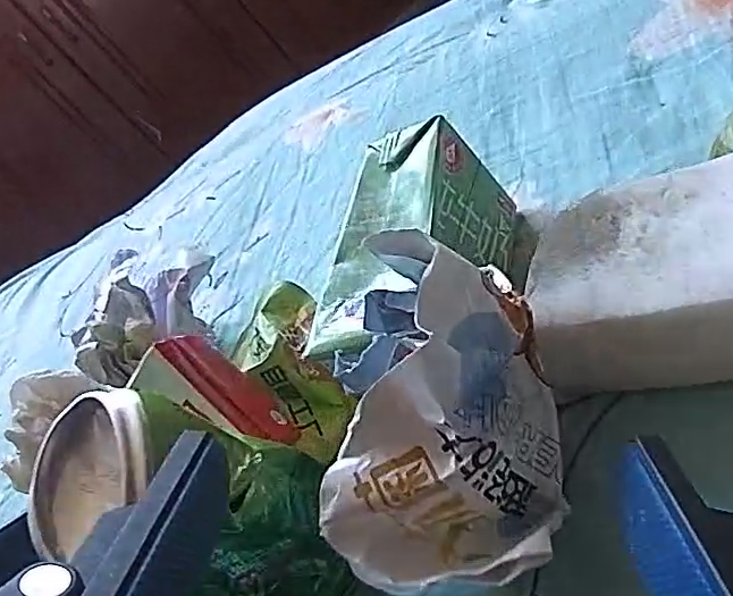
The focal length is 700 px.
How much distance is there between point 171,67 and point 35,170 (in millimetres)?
372

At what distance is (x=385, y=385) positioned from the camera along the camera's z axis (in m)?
0.134

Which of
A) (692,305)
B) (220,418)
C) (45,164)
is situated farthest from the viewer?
(45,164)

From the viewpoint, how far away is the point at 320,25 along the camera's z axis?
1.496 metres

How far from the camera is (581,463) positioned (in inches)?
6.39

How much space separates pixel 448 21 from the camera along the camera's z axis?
498 mm

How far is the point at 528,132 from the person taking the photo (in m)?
0.259

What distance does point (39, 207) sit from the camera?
1408mm

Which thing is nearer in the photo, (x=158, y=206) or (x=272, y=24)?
(x=158, y=206)

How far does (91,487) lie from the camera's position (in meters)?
0.152

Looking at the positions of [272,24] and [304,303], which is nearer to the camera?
[304,303]

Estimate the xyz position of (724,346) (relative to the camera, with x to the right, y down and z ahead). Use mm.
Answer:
(76, 11, 136)

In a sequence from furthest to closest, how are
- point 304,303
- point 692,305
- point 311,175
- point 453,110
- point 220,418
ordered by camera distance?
point 311,175, point 453,110, point 304,303, point 220,418, point 692,305

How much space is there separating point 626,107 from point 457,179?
0.076 metres

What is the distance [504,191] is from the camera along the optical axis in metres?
0.228

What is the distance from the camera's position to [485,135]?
0.276 meters

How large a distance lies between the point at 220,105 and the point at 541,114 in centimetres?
133.7

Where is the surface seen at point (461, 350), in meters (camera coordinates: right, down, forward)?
(0.018, 0.010, 0.131)

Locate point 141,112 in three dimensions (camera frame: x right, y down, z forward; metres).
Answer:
(-0.494, -0.394, 1.428)

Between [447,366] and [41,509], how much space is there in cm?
10.8

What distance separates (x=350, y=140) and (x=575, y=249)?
20.1 cm
